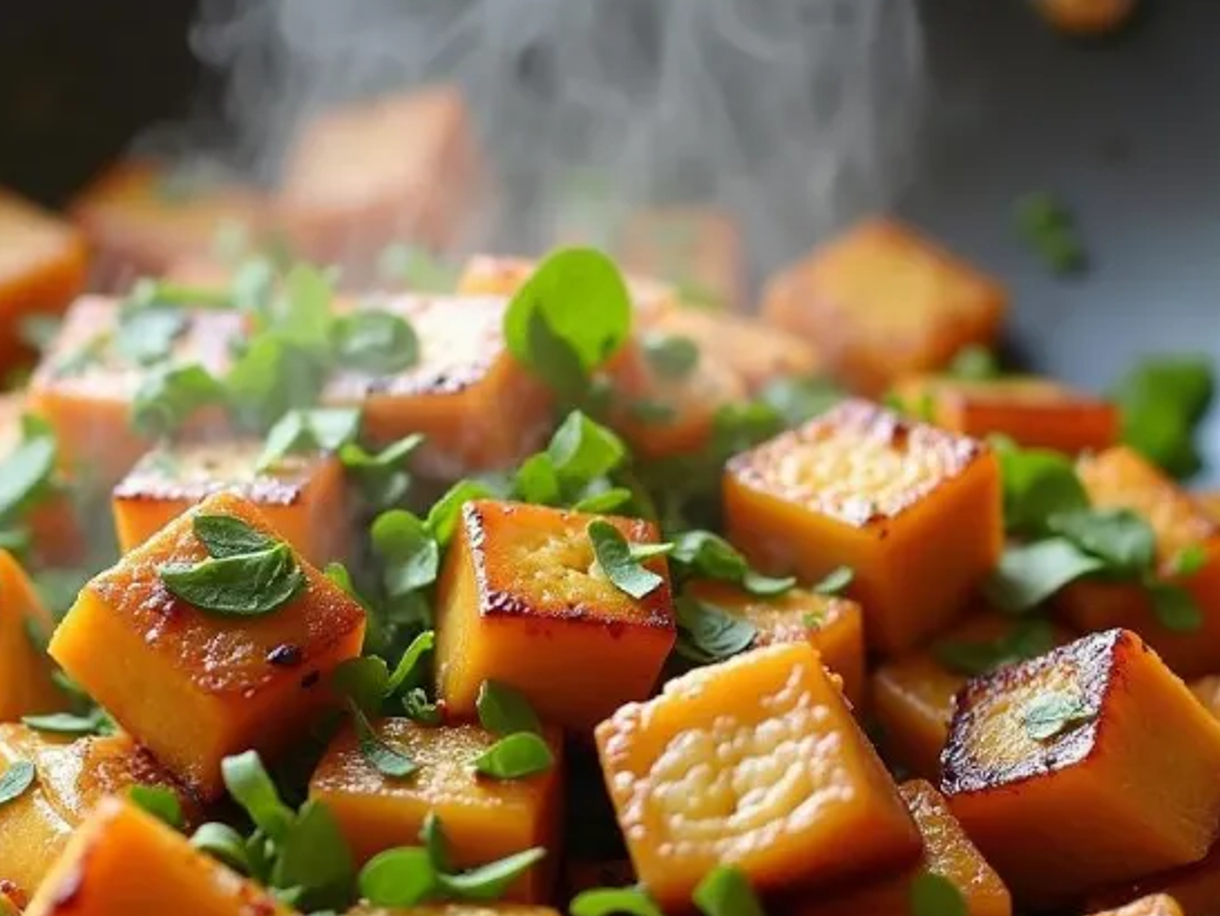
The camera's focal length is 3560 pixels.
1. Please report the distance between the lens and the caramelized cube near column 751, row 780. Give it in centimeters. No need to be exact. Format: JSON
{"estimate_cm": 34}
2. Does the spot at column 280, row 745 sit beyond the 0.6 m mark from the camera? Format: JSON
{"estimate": false}
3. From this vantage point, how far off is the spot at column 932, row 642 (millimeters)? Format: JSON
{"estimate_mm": 396}
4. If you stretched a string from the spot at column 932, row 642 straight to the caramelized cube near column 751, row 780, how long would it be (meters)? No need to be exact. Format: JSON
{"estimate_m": 0.06}
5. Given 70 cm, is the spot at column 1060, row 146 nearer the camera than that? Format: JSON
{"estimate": true}
